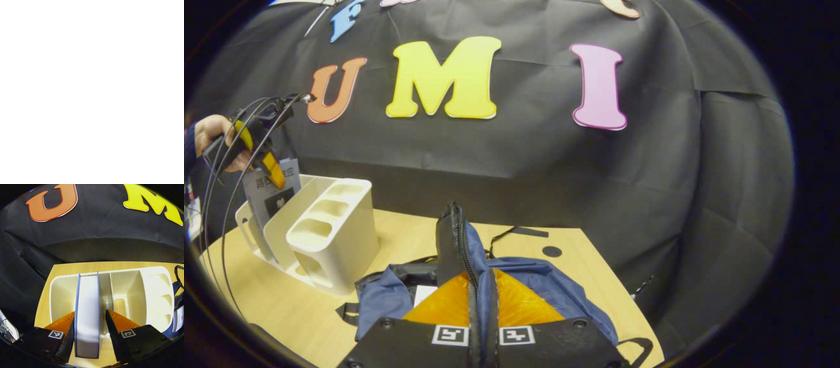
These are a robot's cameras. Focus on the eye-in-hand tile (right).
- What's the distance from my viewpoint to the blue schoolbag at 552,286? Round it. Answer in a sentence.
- The camera is 37 cm from the blue schoolbag at 552,286.
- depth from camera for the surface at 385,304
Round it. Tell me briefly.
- Maybe 26 cm.
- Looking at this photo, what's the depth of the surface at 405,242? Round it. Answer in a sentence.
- I'd estimate 51 cm.
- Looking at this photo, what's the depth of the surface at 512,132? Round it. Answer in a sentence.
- It's roughly 58 cm from the lens.
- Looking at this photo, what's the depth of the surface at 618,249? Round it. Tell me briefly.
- Approximately 68 cm.
